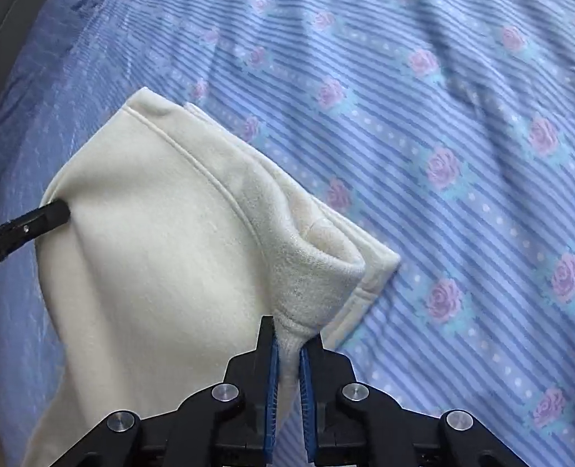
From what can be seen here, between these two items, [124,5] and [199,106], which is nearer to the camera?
[199,106]

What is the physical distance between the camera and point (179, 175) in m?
0.179

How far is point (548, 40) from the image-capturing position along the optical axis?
13.8 centimetres

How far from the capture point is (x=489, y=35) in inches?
6.30

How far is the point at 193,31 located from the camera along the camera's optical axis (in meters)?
0.317

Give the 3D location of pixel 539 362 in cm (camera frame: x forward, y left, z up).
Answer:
(12.6, -12.3, -6.3)

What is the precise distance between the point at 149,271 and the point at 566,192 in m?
0.223

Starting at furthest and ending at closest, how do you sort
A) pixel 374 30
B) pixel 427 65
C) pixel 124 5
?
pixel 124 5
pixel 374 30
pixel 427 65

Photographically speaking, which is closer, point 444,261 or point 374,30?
point 444,261

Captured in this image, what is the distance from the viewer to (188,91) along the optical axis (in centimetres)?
29.5

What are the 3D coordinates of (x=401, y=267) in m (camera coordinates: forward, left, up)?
(0.173, -0.060, -0.018)

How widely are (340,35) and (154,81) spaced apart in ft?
0.723

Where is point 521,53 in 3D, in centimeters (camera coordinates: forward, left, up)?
(14.8, -14.0, 10.7)

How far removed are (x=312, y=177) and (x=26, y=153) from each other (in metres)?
0.800

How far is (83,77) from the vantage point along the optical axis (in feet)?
1.639

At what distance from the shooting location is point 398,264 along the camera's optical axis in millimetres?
173

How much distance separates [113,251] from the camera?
189 millimetres

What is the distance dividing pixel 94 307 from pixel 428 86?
25.4 centimetres

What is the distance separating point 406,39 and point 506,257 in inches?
5.82

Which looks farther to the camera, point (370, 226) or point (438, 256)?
point (370, 226)

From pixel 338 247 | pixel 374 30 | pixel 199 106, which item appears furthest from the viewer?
pixel 199 106

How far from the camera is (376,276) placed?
0.174 meters

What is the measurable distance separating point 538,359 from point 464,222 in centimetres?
8.2
